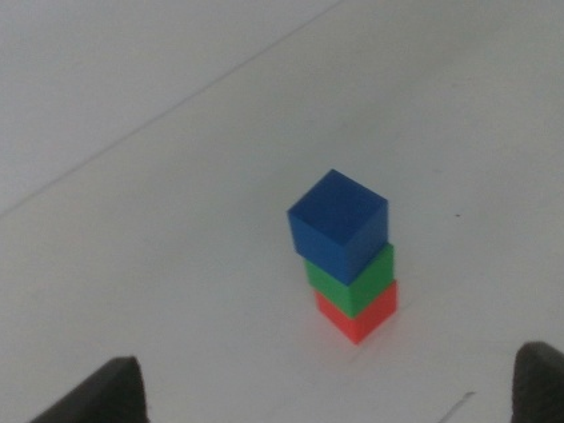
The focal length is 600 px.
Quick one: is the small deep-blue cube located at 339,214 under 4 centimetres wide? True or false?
false

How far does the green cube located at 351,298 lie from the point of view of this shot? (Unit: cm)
about 45.6 centimetres

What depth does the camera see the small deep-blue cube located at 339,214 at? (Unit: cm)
about 41.9 centimetres

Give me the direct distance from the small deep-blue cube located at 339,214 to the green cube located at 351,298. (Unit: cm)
about 7.3 centimetres

